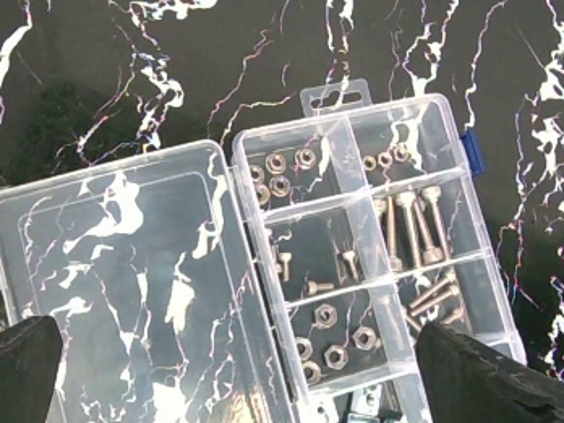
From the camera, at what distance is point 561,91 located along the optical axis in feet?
1.491

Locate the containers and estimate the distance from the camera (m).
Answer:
[482, 248], 0.374 m

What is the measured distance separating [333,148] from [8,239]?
19.6 centimetres

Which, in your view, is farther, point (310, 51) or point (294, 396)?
point (310, 51)

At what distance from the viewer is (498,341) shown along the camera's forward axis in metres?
0.374

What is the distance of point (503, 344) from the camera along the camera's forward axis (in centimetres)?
37.3

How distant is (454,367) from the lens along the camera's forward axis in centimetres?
12.8

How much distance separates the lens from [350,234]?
0.392 metres

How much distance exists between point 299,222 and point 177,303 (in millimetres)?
89

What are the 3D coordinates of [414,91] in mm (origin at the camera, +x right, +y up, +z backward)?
(86, 78, -426)

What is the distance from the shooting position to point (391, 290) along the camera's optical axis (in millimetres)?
355

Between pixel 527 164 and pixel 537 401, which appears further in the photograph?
pixel 527 164

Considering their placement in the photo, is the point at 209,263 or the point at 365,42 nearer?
the point at 209,263

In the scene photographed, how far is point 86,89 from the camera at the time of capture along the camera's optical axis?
0.373 meters

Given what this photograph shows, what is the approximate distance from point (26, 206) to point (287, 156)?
15.7cm

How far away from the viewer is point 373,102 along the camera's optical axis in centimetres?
41.7

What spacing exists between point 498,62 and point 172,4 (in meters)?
0.222

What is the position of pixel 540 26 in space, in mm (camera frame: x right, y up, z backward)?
(180, 129, -461)
